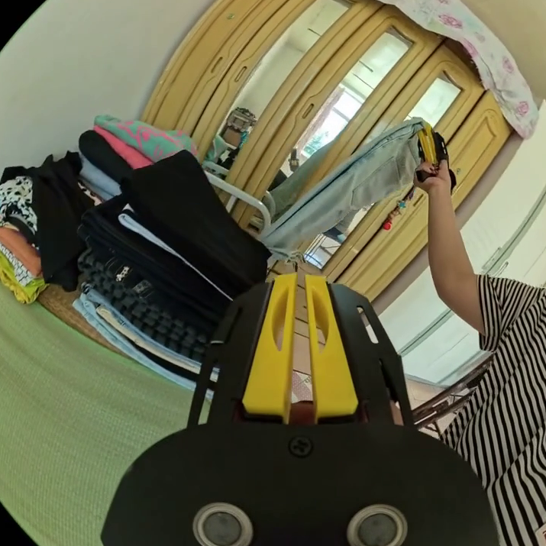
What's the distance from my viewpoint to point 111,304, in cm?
40.7 centimeters.
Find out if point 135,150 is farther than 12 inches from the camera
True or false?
True.
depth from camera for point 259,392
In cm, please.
6.5 centimeters.
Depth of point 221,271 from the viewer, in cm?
38.2 centimeters.
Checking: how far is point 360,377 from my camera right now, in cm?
6.4 centimeters.
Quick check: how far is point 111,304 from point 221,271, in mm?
281 millimeters.
